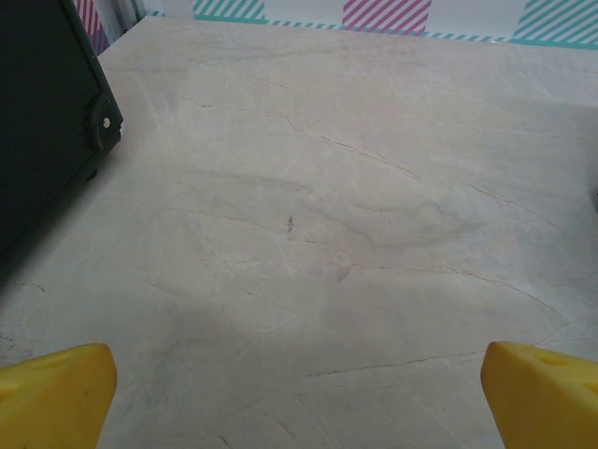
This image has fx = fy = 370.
How far does the camera sit from point [392, 108] in centimeters? 27.6 cm
Point [26, 239] or point [137, 403]: which one is nearer the camera? point [137, 403]
which is deeper point [533, 191] or point [360, 74] point [360, 74]
How far does point [230, 238] lie from the point of view of this shot in centimeters? 19.8 cm
Point [87, 173] is how far from the camera in centimeters? 21.3 cm
